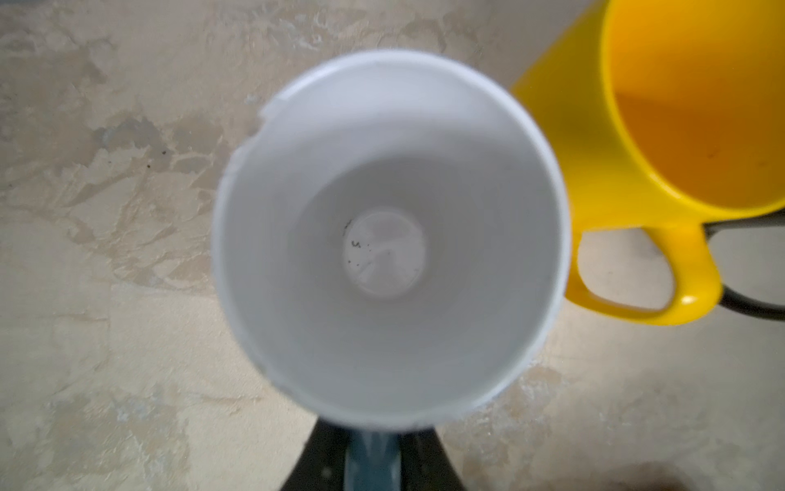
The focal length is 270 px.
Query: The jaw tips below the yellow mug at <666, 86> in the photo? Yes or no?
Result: yes
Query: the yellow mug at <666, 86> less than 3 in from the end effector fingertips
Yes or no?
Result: no
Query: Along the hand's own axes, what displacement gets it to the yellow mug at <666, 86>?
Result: right by 4.8 in, up by 3.5 in and forward by 2.5 in
